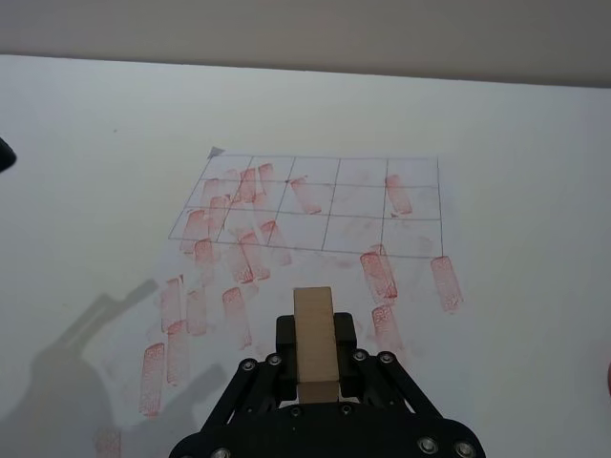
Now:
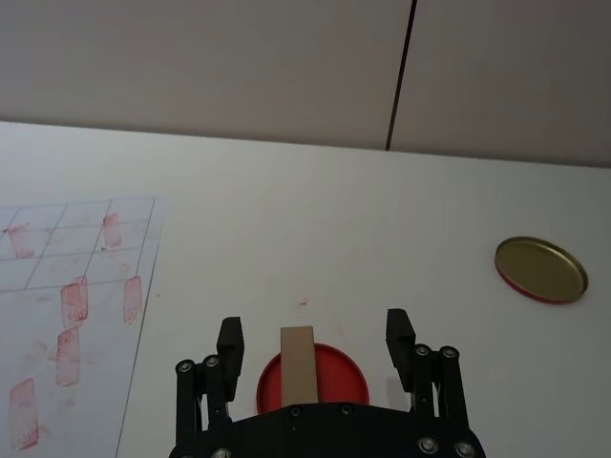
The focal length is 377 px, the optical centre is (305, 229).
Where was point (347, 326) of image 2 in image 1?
out of view
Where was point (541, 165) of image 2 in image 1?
out of view
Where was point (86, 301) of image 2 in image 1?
[391, 274]
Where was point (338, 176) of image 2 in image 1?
out of view
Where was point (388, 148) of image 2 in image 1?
out of view
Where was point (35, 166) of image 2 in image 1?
[297, 115]
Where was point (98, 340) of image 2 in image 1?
[417, 323]
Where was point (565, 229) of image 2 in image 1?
out of view
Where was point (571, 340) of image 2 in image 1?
out of view
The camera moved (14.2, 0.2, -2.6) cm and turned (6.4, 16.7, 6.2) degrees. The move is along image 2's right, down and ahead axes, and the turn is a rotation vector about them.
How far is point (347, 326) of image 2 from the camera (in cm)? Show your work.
In image 1: out of view, so can't triangulate
Depth ≈ 25.4 cm
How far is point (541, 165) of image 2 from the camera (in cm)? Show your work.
In image 1: out of view, so can't triangulate
Depth ≈ 36.7 cm
